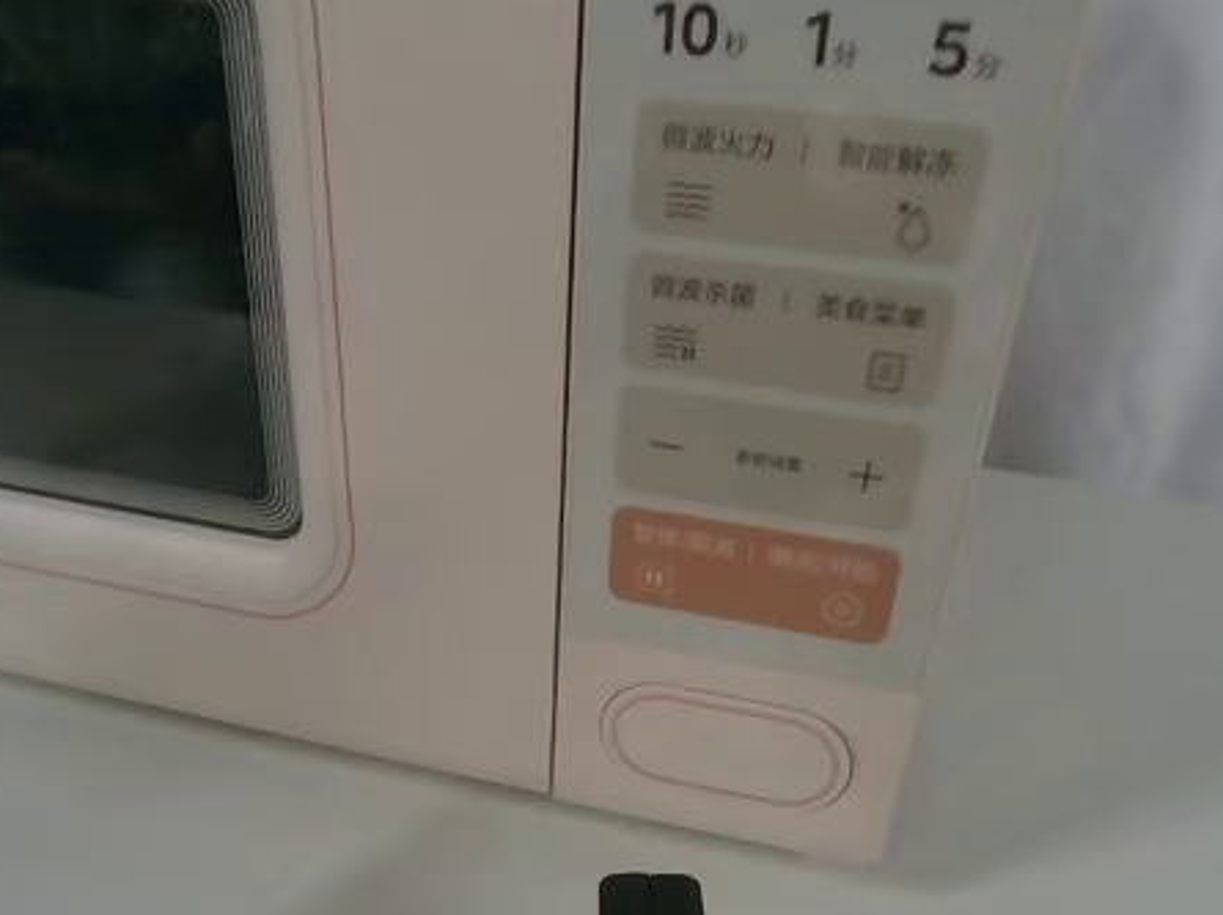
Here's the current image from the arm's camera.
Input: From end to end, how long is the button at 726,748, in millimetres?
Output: 57
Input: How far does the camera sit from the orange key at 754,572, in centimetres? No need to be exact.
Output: 22
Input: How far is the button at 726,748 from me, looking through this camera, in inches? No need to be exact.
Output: 10
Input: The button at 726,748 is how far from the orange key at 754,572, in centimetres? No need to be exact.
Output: 5
